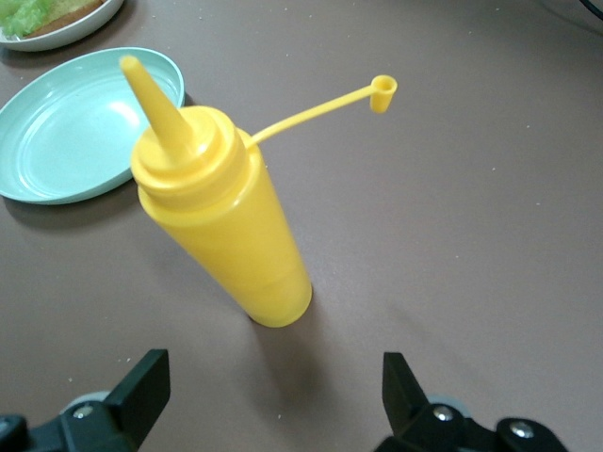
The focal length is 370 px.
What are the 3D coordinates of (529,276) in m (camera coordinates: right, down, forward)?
(0.144, 0.031, 0.232)

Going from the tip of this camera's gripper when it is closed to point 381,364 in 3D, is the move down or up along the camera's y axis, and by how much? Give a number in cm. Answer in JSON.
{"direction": "down", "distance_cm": 2.3}

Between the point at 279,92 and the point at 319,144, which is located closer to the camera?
the point at 319,144

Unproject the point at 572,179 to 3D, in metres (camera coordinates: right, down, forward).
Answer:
(0.195, -0.035, 0.262)

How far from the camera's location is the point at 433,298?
23.4cm

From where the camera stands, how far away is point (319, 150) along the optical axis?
31.1 centimetres

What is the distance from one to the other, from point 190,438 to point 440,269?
0.614 feet

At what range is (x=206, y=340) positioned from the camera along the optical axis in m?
0.242

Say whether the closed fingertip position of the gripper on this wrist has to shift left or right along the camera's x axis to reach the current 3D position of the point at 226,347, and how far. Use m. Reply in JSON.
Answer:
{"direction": "left", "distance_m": 0.040}

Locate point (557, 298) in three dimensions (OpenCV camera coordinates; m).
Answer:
(0.156, 0.044, 0.222)

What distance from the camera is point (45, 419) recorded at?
0.760 feet

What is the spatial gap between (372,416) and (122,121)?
34.5 cm

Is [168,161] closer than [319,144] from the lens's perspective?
Yes

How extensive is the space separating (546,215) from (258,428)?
0.236 metres

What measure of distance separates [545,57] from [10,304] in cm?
49.6

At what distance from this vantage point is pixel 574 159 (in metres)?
0.270

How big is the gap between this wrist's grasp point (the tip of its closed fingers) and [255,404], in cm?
7.3

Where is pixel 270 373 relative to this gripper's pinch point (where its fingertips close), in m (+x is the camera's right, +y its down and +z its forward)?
(-0.010, 0.031, 0.062)

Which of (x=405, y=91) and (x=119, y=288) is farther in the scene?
(x=405, y=91)

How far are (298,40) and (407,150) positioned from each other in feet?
0.641

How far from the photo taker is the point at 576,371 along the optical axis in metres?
0.201

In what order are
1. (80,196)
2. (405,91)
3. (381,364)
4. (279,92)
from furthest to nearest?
(279,92) → (405,91) → (80,196) → (381,364)

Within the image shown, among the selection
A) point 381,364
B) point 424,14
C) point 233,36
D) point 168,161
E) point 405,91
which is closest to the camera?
point 168,161

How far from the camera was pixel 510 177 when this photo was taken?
0.888 feet

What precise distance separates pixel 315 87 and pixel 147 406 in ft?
1.009

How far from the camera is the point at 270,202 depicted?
0.466ft

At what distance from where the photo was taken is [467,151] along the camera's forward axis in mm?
288
